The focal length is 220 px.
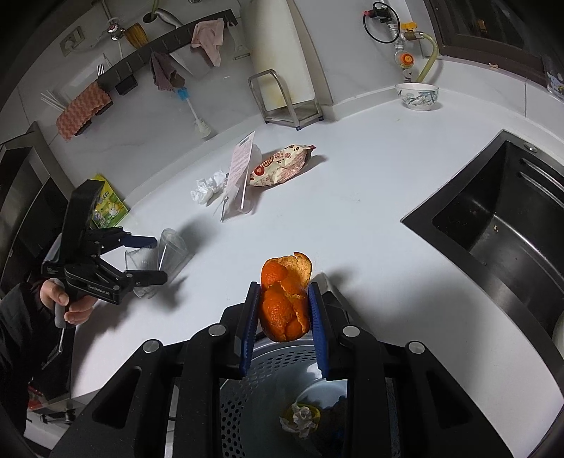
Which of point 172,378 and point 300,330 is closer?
point 172,378

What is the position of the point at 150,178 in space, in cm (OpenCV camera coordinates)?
(-42.3, -19.7, 58.0)

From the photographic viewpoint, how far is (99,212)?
51.8 cm

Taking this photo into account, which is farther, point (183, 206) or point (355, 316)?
point (183, 206)

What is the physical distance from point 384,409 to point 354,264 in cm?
15.4

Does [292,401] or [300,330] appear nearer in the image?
[300,330]

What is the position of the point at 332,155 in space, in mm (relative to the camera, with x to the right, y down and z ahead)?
(82, -143, 338)

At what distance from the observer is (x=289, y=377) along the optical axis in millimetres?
308

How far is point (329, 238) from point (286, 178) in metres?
0.150

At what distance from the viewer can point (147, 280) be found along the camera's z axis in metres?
0.207

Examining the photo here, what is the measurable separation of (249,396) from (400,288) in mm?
270

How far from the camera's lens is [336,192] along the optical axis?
26.5 cm

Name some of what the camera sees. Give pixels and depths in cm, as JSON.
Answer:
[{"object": "cup", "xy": [171, 246], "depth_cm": 26.0}, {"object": "orange peel", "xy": [286, 303], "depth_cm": 10.1}, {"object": "grey perforated bin", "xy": [267, 373], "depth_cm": 27.1}]

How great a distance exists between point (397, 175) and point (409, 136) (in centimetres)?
14.0

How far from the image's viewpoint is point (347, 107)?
1.455 feet

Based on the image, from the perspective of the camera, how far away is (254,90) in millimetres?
549

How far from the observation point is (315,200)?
26.8 cm

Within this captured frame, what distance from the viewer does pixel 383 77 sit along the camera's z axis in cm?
43.1
